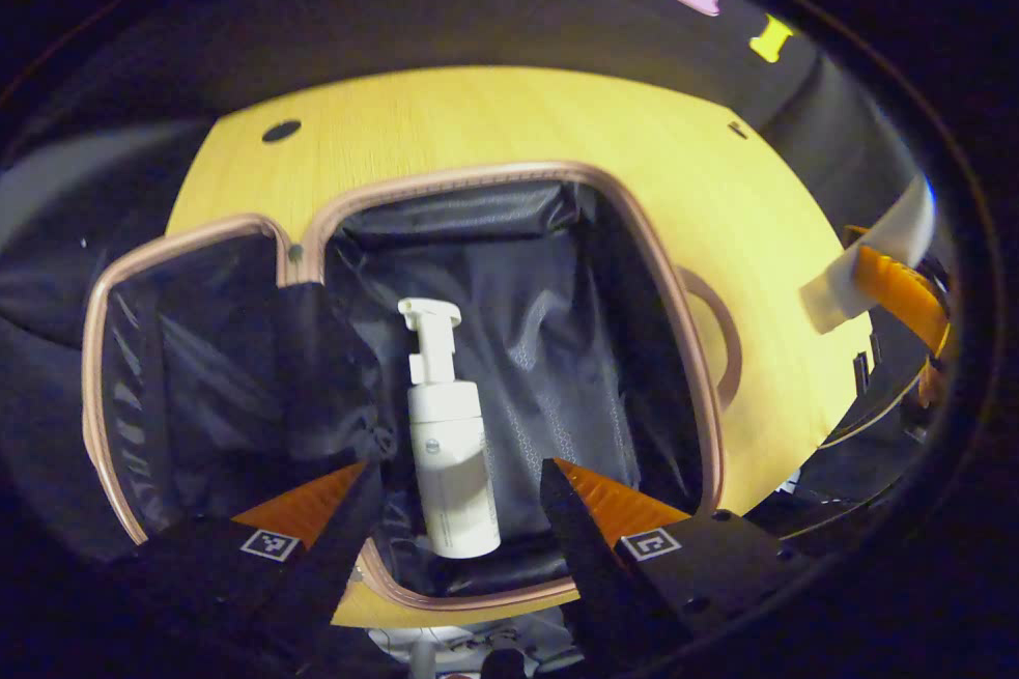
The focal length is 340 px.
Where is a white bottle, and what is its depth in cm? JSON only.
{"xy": [449, 467], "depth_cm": 15.7}
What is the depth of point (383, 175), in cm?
29.1
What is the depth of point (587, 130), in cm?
33.5
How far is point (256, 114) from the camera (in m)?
0.311
